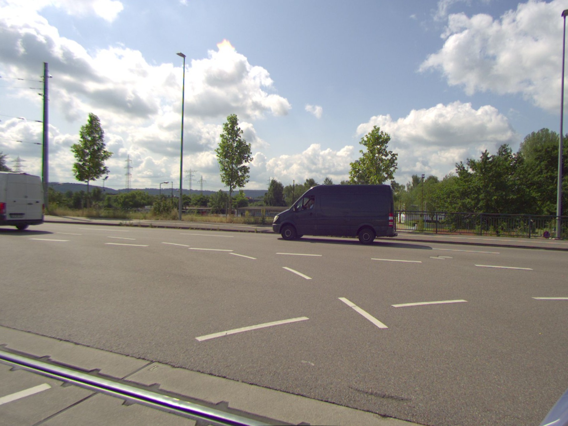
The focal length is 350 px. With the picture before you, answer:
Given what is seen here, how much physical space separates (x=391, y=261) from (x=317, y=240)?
6.35 metres

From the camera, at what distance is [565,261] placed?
1133cm

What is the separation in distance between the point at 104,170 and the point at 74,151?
2.90 m

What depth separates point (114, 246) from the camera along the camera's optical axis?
11.9 meters

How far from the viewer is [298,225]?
663 inches

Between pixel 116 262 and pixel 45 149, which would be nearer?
pixel 116 262

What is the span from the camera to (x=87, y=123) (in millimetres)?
29846

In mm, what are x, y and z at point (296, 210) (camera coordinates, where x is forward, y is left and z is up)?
(16498, -623, 124)

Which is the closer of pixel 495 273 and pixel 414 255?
pixel 495 273

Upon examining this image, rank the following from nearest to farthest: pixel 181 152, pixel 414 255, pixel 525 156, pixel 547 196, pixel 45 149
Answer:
1. pixel 414 255
2. pixel 181 152
3. pixel 45 149
4. pixel 547 196
5. pixel 525 156

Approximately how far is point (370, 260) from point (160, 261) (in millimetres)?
5759

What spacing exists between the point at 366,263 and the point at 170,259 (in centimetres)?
524

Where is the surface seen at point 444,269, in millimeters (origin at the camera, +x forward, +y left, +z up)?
(8814, -4114, -1400)

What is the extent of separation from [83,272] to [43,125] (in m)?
29.3

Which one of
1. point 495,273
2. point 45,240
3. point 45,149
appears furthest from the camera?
point 45,149

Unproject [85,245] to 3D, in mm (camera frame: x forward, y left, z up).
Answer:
(11807, 6429, -1021)

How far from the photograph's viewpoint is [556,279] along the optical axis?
7.84 m

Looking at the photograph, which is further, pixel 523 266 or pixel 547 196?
pixel 547 196

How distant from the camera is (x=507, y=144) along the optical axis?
45.0 metres

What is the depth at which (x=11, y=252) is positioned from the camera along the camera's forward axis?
31.9ft

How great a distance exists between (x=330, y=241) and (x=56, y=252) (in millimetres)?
10290

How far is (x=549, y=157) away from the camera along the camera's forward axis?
41.4m

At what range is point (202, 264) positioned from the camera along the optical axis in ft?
29.4
